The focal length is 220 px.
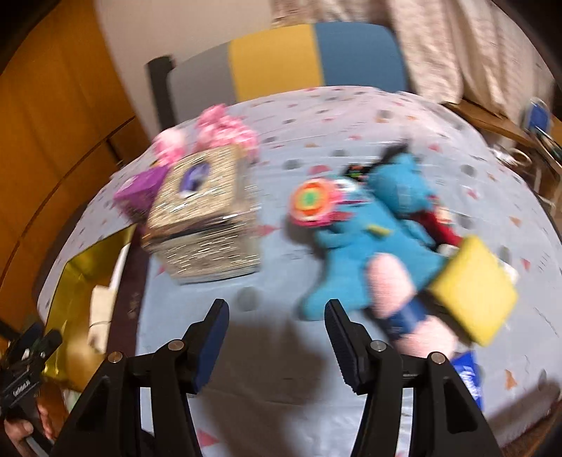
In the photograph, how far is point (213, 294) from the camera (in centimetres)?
25.1

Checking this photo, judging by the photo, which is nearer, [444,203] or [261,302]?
[261,302]

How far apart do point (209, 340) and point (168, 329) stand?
0.19 metres

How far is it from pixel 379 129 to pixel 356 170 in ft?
0.66

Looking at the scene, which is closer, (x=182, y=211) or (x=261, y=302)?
(x=182, y=211)

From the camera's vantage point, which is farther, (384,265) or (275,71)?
(275,71)

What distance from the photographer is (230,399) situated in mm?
170

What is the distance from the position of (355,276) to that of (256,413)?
16.2 centimetres

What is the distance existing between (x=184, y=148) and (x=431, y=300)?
46.1 centimetres

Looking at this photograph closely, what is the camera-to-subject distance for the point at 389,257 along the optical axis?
17.6cm

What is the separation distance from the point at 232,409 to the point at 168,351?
6.00 inches

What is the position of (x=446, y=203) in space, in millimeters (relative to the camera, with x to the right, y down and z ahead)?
(275, -68, 263)

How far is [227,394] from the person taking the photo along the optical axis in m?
0.17

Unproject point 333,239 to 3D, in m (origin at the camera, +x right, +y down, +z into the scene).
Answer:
(0.057, -0.006, 0.211)

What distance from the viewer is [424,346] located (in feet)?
0.44

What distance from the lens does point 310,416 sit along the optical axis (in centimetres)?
14.8

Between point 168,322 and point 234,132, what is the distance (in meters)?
0.32

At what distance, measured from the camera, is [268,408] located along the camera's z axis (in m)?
0.16

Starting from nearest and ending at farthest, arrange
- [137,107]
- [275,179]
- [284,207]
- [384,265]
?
[384,265] → [284,207] → [275,179] → [137,107]

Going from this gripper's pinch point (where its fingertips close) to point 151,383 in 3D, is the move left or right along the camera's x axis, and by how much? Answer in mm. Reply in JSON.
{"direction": "left", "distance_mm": 42}

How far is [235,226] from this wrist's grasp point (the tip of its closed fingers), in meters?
0.09

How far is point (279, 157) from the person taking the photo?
41.5cm

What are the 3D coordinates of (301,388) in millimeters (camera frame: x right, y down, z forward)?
(24, 133, 167)

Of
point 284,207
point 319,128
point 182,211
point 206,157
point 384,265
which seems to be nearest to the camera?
point 384,265

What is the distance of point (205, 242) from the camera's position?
7.98 inches

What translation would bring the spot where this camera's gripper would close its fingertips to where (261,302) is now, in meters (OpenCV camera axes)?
(-0.018, 0.026, 0.105)

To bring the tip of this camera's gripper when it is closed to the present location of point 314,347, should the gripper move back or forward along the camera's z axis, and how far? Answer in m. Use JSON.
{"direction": "forward", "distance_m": 0.062}
